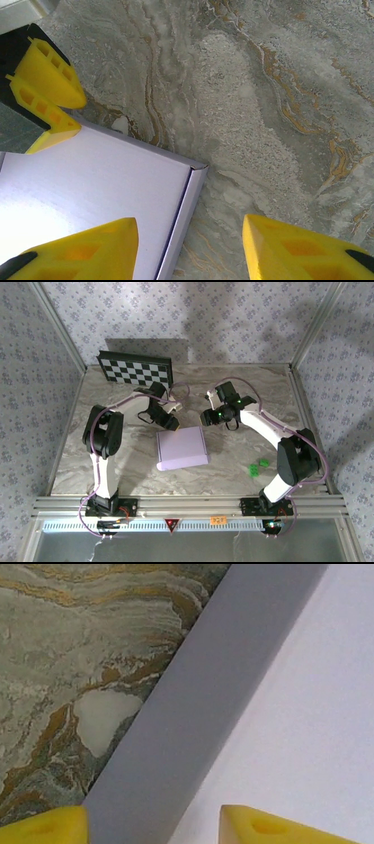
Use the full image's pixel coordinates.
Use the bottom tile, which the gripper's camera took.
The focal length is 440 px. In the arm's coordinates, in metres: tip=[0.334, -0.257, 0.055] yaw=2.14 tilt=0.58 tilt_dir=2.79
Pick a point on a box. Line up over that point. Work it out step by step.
Box: at (344, 676)
Spot straight below the gripper: (128, 809)
Gap right in the picture ~ 0.057 m
Gap up in the picture ~ 0.029 m
Picture right, in the arm's axes = (cos(yaw), sin(yaw)) = (cos(2.14), sin(2.14)) = (-0.539, 0.842)
Picture up, in the arm's axes = (-sin(yaw), cos(yaw)) = (-0.842, -0.539)
Move = gap right * picture right + gap up * picture up = 0.057 * (-0.539, 0.842) + 0.029 * (-0.842, -0.539) = (-0.055, 0.032) m
Goal = tip + move = (0.334, -0.257) + (-0.055, 0.032) = (0.279, -0.225) m
Length of the move = sqrt((-0.055)**2 + 0.032**2) = 0.064 m
Lined up before the move (within 0.02 m)? 0.064 >= 0.02, so no
